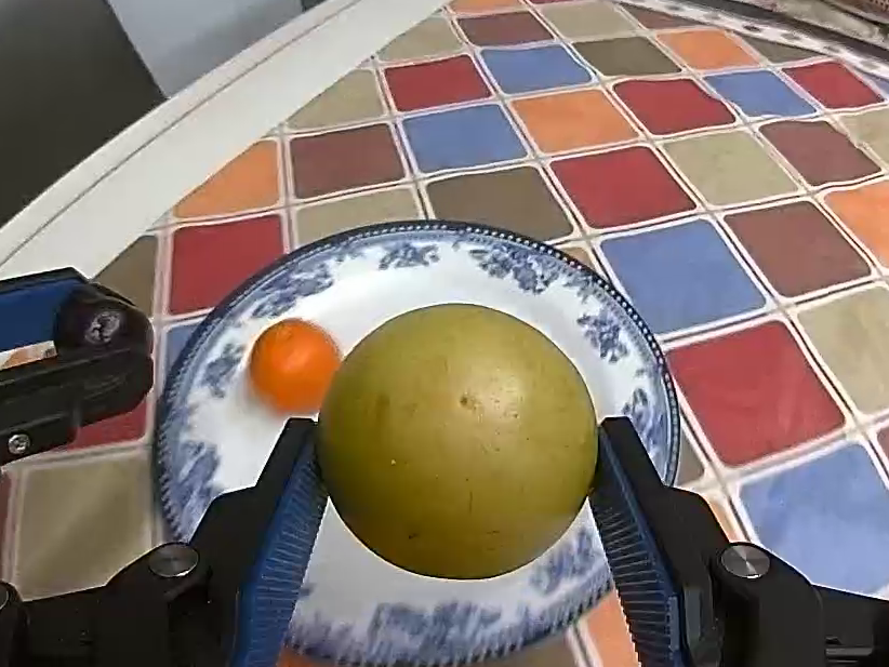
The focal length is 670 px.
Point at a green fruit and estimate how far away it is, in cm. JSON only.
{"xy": [456, 444], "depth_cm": 9.8}
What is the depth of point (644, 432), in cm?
25.5
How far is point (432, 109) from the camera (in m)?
0.46
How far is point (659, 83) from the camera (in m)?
0.47
